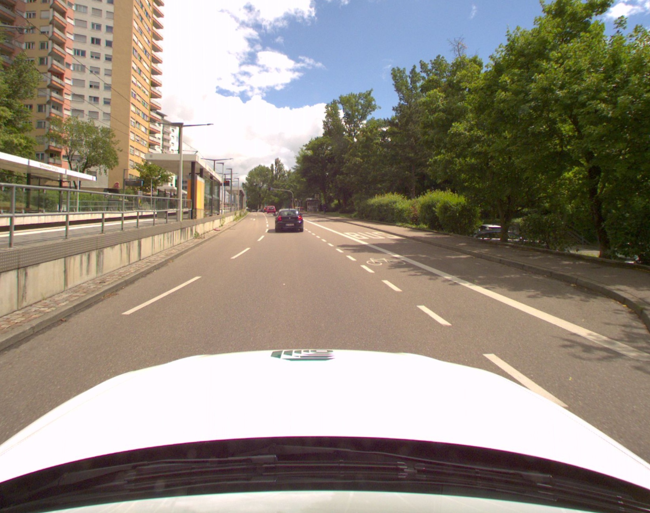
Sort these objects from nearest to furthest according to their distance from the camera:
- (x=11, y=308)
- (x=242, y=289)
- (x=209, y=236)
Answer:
(x=11, y=308), (x=242, y=289), (x=209, y=236)

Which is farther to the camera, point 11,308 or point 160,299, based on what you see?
point 160,299

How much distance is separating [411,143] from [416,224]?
13.2 meters

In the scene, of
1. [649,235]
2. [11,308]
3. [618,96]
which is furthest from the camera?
[649,235]

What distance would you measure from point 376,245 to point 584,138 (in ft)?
25.8

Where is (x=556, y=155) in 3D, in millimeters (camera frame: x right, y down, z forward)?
(6181, -2705, 10460)

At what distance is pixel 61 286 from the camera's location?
20.4ft

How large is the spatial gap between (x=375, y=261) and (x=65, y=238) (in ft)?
24.3

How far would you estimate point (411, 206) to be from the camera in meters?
26.8

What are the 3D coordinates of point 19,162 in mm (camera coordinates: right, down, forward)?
(-15187, -4548, 17404)

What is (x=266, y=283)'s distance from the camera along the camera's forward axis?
7.68m

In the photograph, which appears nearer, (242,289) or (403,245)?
(242,289)

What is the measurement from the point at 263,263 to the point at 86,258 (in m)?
4.43

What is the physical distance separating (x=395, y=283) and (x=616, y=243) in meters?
5.98

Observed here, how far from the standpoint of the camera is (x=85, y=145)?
53914mm

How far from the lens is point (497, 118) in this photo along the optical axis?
10770 millimetres

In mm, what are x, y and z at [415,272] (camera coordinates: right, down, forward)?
(2051, 317, 9055)

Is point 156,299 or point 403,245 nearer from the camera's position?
point 156,299

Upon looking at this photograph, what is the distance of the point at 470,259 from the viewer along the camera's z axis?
11146 mm

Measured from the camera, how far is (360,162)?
3775cm

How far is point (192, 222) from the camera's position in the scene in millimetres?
16607

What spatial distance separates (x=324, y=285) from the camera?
7.54 m

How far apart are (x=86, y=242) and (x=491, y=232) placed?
1478cm
